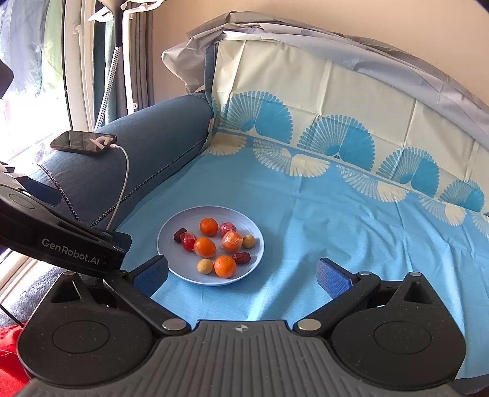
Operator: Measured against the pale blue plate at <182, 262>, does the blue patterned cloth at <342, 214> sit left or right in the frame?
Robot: right
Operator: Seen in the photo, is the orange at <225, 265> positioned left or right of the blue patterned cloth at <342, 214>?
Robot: left
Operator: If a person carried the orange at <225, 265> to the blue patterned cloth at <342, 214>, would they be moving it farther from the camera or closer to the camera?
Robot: farther
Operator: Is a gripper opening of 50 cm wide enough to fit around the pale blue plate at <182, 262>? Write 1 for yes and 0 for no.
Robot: 1
